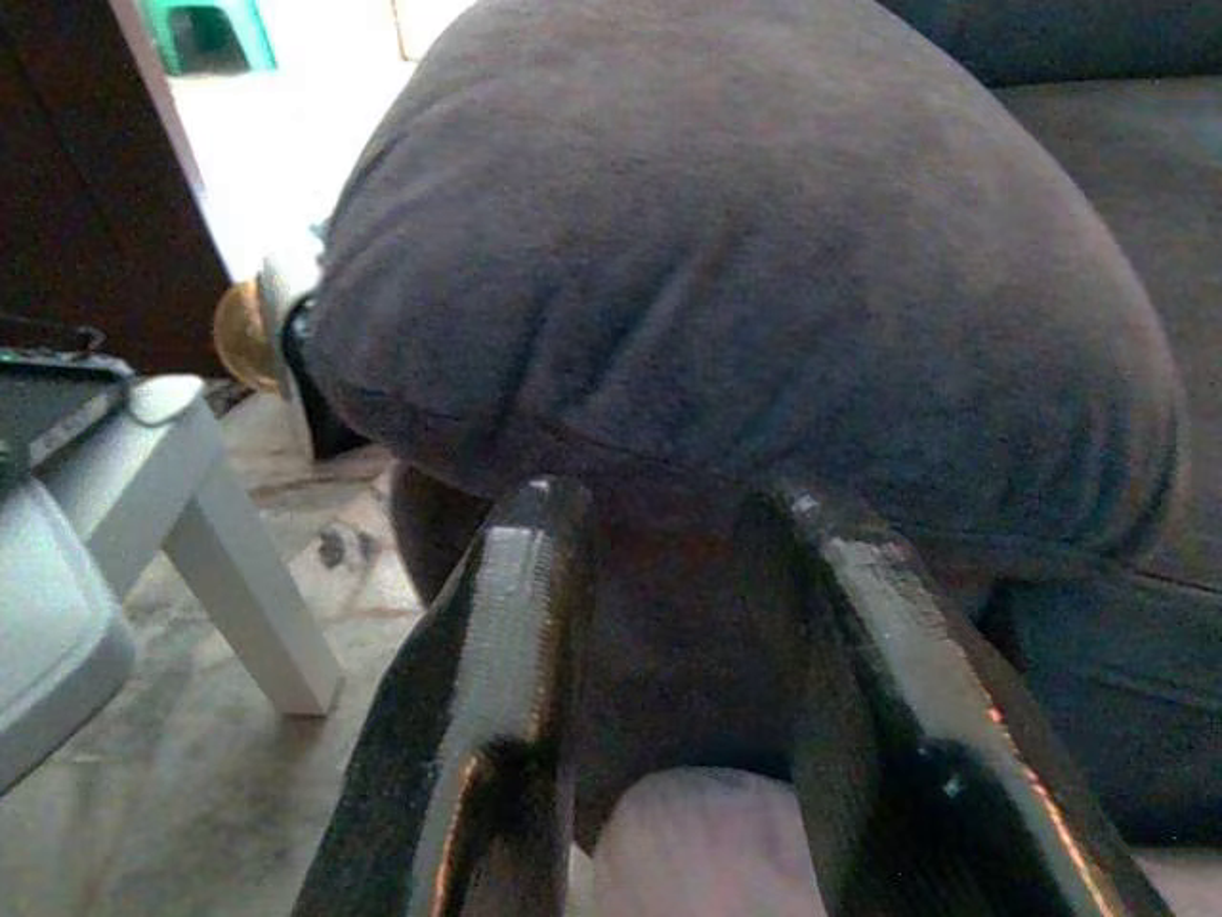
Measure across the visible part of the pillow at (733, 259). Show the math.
Real size ≈ 21.3 cm
Edge pixels: (336, 209), (1152, 313)
Size in pixels = √((1152 − 336)² + (313 − 209)²) = 823 px
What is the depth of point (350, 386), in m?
0.181
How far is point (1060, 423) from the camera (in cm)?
18.0
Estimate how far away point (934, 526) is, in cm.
19.1
